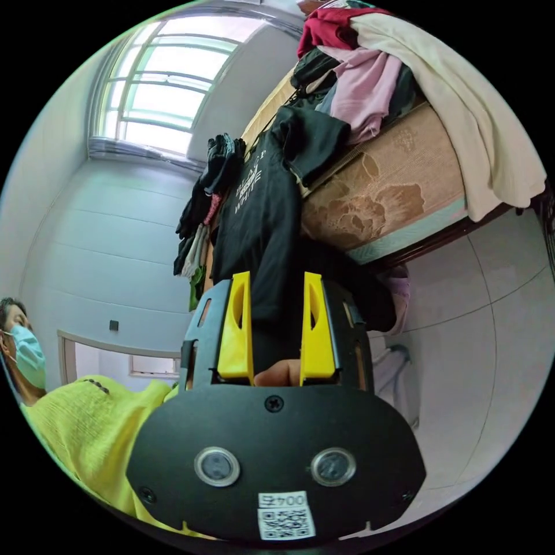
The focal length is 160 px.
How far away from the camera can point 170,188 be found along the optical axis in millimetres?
2473

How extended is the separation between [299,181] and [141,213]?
124.09 inches

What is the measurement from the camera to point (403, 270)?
2.318 feet

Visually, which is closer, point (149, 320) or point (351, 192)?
point (351, 192)

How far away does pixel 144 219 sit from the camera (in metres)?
2.083

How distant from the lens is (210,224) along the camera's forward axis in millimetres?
1478

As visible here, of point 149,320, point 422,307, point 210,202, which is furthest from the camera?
point 149,320

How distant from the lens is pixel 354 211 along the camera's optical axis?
0.983 feet

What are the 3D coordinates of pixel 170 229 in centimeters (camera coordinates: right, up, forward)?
(-185.1, 92.3, 233.5)

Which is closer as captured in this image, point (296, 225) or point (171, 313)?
point (296, 225)

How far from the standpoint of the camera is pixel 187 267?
4.409ft

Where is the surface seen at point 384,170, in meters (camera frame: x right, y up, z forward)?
(0.195, 0.205, 0.216)

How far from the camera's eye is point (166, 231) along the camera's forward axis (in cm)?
228.9

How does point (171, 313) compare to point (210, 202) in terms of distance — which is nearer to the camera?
point (210, 202)

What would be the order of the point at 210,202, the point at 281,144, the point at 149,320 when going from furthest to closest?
the point at 149,320 > the point at 210,202 > the point at 281,144

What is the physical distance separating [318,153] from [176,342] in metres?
2.563

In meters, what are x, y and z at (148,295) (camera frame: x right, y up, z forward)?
(-1.886, -0.185, 1.905)

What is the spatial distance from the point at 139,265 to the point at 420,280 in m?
3.121

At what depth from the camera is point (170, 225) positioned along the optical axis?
234.9 centimetres

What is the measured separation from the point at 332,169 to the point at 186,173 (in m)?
3.854

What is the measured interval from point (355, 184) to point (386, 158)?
8.2 centimetres

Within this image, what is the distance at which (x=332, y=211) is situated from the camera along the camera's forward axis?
320 millimetres

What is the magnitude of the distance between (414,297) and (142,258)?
122.73 inches
